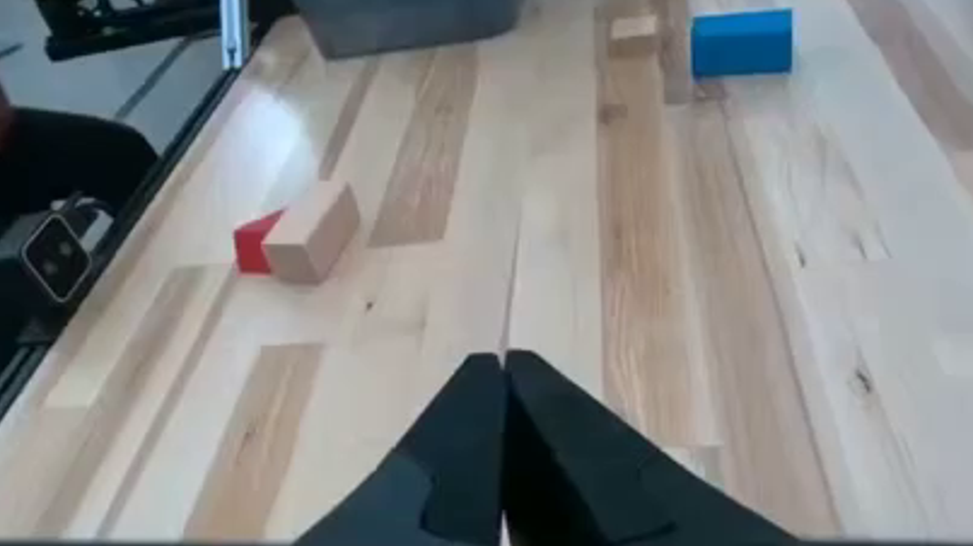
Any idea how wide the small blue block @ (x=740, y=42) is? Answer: Approximately 3.8 centimeters
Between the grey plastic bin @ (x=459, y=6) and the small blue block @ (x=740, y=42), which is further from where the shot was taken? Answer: The grey plastic bin
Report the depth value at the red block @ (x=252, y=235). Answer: Approximately 46.3 centimeters
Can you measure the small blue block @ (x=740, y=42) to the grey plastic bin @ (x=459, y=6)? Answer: Approximately 22.9 centimeters
